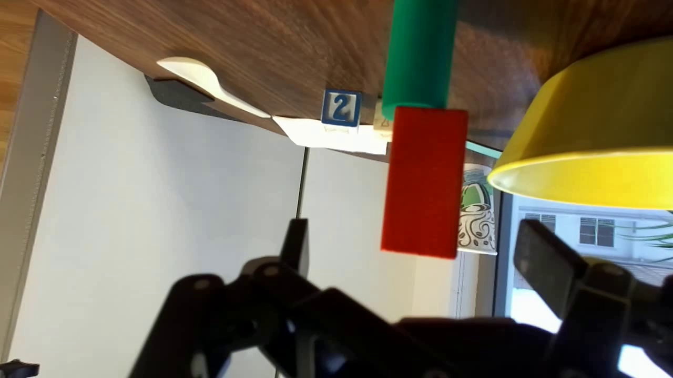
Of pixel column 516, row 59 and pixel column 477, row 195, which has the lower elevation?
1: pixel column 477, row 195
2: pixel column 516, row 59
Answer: 2
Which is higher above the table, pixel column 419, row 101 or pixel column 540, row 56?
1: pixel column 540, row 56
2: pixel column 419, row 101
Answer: 2
